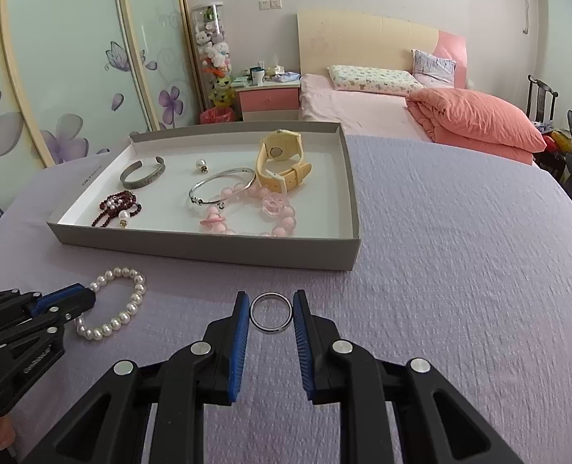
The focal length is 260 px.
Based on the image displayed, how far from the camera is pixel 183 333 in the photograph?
156 millimetres

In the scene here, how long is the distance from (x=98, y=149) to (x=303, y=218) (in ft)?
3.859

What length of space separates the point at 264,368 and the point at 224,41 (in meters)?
2.121

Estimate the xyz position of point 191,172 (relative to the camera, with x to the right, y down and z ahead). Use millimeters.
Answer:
(-115, -73, 295)

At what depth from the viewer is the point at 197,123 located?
196.9 cm

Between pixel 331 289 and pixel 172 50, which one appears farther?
pixel 172 50

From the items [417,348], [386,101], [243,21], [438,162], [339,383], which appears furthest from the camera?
[243,21]

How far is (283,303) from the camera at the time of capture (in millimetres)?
170

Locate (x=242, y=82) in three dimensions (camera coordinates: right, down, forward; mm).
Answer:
(-316, -1136, 1690)

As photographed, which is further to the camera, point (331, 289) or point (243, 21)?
point (243, 21)

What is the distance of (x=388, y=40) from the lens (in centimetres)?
149.6

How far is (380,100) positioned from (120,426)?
1680mm

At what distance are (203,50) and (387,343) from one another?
211.9 cm

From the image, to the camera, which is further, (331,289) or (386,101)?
(386,101)

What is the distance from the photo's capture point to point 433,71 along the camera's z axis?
149.3cm

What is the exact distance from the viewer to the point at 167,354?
0.475 feet

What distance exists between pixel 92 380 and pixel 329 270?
20.0 cm

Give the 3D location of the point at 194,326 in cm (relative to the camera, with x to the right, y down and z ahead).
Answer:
(-6.2, 6.5, 16.1)

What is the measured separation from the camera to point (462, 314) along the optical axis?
0.502 ft

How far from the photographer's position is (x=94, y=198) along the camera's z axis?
277 mm

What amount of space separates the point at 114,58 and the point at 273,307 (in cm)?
146.0

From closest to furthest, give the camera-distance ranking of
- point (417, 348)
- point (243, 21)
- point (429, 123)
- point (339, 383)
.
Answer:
1. point (339, 383)
2. point (417, 348)
3. point (429, 123)
4. point (243, 21)

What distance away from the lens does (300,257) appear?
7.02 inches
